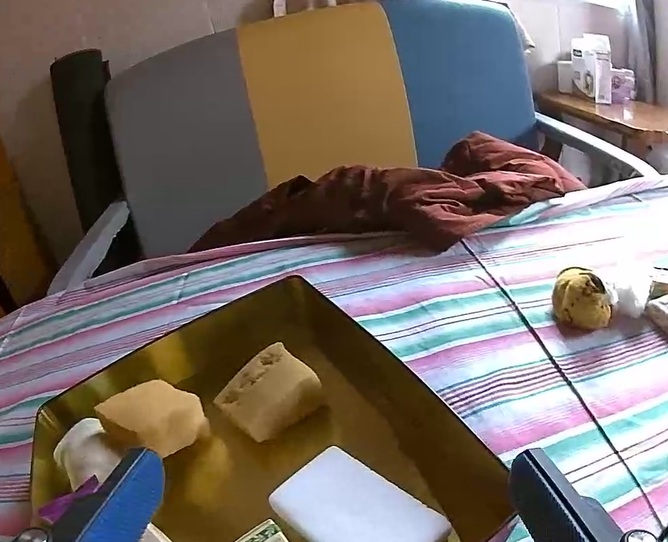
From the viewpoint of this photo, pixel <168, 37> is 1.059 m away.
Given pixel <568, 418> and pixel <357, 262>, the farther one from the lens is pixel <357, 262>.
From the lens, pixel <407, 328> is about 0.368 m away.
